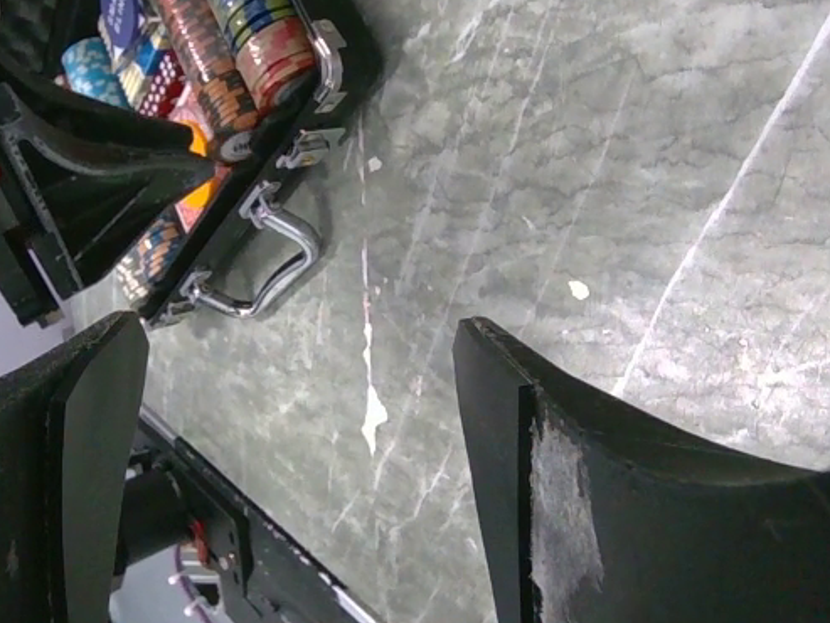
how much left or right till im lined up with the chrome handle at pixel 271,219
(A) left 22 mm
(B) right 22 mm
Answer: A
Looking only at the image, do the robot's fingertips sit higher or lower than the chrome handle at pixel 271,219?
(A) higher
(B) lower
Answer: B
